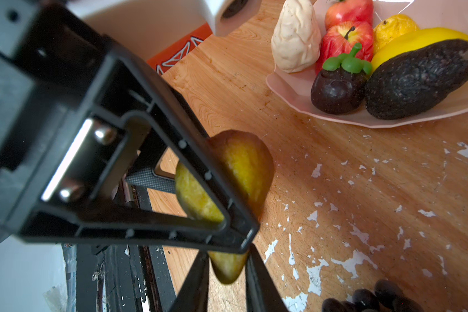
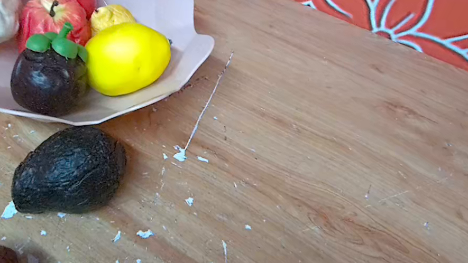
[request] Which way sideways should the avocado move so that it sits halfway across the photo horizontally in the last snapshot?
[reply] Right
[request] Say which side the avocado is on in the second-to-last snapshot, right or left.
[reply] Right
